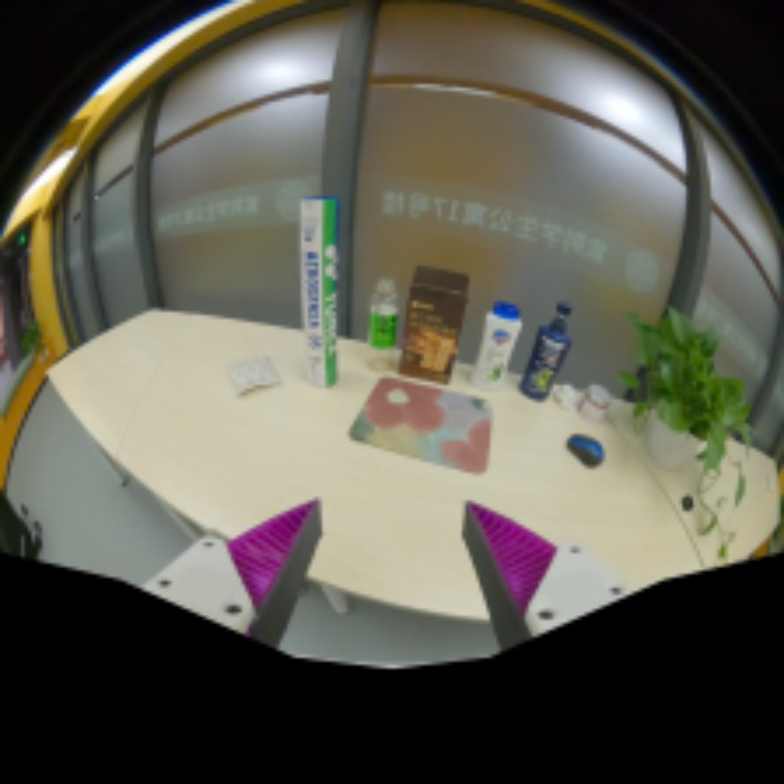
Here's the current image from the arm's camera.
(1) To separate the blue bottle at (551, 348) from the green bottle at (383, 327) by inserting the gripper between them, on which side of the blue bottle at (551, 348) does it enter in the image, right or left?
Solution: left
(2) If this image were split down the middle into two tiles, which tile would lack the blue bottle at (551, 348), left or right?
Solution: left
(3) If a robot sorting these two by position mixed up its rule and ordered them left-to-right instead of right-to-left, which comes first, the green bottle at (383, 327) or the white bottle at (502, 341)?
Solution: the green bottle
